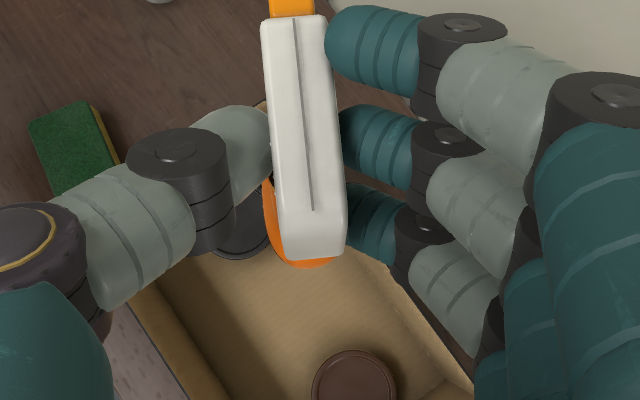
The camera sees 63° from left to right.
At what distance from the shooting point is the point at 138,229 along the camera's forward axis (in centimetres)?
14.2

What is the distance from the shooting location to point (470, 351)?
16.8 cm

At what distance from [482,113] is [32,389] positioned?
11.6cm

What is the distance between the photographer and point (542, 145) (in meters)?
0.118

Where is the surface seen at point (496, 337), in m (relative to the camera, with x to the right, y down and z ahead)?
(0.052, 0.040, 0.152)

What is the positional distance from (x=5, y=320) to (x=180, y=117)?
0.482 meters

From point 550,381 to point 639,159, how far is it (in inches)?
1.77

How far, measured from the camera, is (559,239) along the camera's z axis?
0.090 m

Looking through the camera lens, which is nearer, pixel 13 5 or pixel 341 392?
pixel 341 392

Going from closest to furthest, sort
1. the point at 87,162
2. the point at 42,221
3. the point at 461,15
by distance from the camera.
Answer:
the point at 42,221 → the point at 461,15 → the point at 87,162

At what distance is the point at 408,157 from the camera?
17.6 centimetres

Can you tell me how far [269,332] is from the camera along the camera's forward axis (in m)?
0.525

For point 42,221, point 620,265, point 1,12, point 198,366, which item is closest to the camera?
point 620,265

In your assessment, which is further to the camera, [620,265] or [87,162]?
[87,162]

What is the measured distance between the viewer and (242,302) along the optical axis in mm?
529

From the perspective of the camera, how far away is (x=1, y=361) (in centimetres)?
9.7

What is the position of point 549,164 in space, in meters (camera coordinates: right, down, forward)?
(0.047, -0.007, 0.106)

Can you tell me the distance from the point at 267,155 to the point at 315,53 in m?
0.039

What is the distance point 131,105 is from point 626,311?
0.567m

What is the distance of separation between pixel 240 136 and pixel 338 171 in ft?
0.116

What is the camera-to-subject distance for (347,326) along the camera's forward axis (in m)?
0.529

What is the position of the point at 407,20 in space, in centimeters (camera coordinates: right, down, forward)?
(2.7, -5.5, 15.8)

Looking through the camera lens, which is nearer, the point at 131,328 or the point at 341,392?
the point at 341,392
